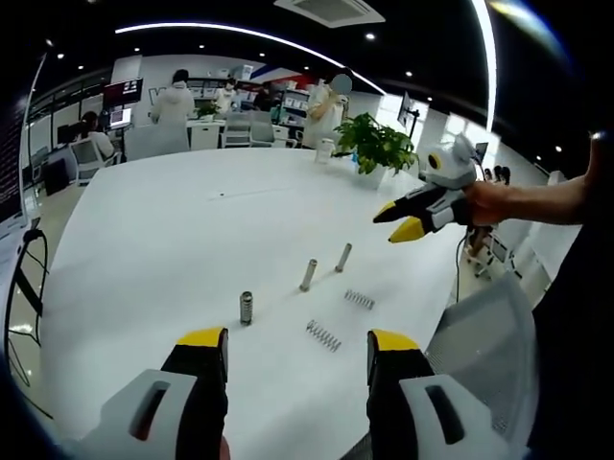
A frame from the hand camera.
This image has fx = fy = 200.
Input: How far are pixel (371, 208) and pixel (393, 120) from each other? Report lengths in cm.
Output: 593.4 cm
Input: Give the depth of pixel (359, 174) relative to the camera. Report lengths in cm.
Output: 85.9 cm
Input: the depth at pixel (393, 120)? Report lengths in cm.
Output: 483.2 cm
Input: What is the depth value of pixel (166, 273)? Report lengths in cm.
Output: 27.2 cm
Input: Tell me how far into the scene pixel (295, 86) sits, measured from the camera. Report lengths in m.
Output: 4.688 m
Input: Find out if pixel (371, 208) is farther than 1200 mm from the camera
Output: no
